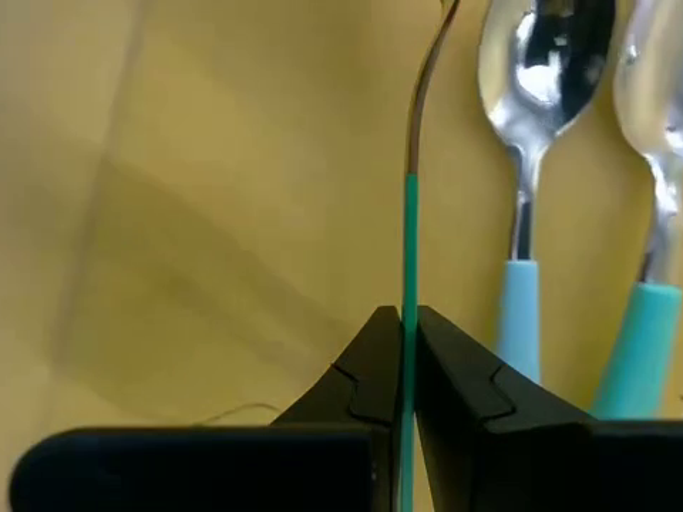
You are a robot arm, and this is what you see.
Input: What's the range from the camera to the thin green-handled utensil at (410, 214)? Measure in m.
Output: roughly 0.118 m
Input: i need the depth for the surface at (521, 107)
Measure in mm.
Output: roughly 105 mm
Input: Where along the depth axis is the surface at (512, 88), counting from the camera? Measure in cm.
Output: roughly 10.4 cm
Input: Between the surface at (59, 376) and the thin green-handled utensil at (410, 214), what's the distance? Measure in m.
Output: roughly 0.106 m
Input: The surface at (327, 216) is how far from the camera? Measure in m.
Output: roughly 0.120 m
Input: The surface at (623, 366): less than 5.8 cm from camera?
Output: no
